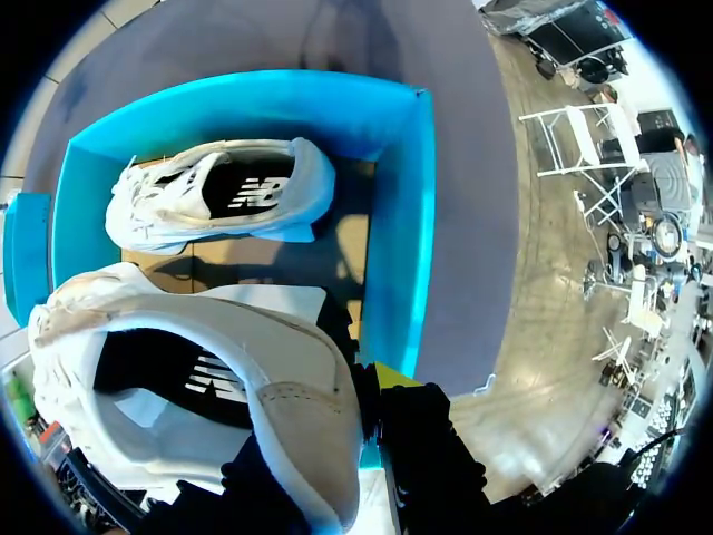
Tell me the distance from the camera to pixel <281, 119>. Report lengths in inches.
6.5 inches
How much larger is the depth of pixel <541, 234> than that of pixel <338, 79> (inches)?
43.6 inches
Can you tell how far pixel <206, 215> is from the camera (inches)?
5.6 inches
how far pixel <206, 215> from pixel <256, 144>
Report lengths in inches.
2.6 inches
Pixel <552, 320> — depth (inches)?
53.2 inches
Q: distance between pixel <338, 79> and pixel <281, 119> (inches)?
2.9 inches
What distance separates pixel <302, 186> from the camera (inches)?
5.4 inches
